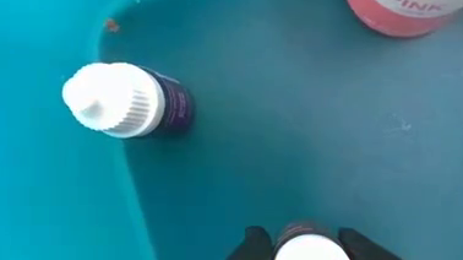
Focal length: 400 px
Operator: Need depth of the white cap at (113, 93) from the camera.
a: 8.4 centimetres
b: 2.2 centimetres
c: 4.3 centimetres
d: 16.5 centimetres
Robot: a: 8.4 centimetres
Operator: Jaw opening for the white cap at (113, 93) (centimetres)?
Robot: 1.6 centimetres.
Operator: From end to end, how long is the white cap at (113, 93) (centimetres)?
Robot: 2.2 centimetres.
